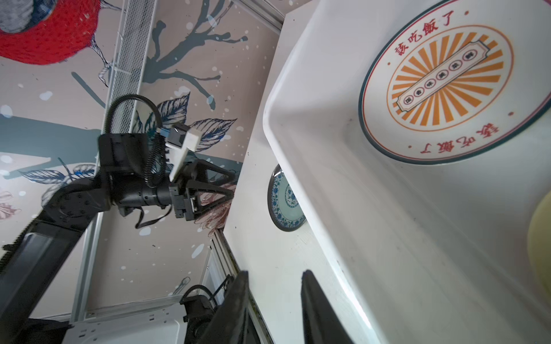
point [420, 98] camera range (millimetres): 237
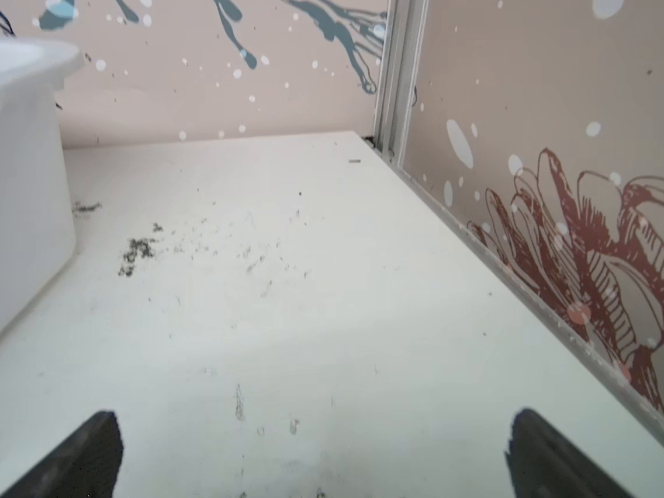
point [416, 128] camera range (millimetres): 538
